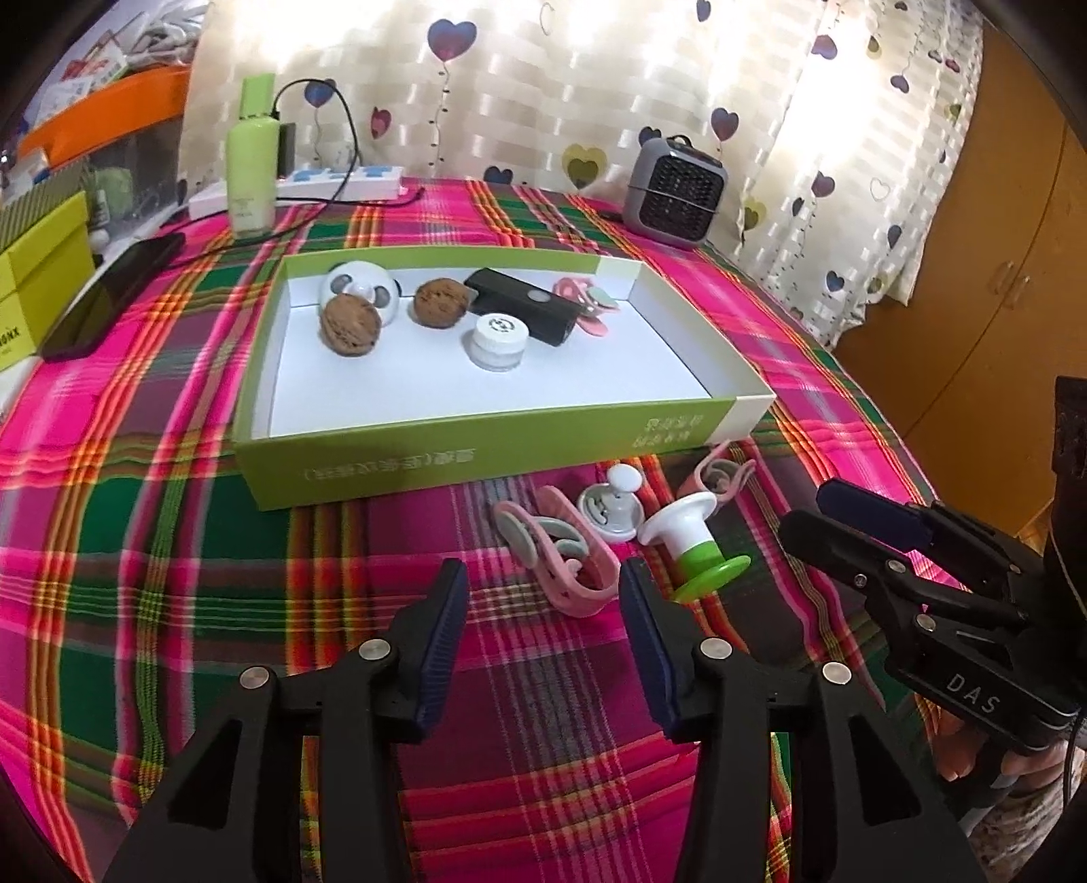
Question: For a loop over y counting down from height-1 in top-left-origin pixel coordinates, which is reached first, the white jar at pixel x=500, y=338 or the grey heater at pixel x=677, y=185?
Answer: The white jar.

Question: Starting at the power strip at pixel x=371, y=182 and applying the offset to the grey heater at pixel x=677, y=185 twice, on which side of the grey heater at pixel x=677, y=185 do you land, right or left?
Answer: Right.

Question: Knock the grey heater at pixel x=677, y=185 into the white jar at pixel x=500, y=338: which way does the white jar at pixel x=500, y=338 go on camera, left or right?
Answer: Left.

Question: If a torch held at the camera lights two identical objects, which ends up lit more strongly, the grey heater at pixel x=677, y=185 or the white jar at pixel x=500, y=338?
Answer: The white jar.

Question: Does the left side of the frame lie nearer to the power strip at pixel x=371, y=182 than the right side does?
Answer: Yes.

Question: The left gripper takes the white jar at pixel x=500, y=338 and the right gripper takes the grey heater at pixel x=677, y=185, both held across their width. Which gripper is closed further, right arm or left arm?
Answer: Left arm.

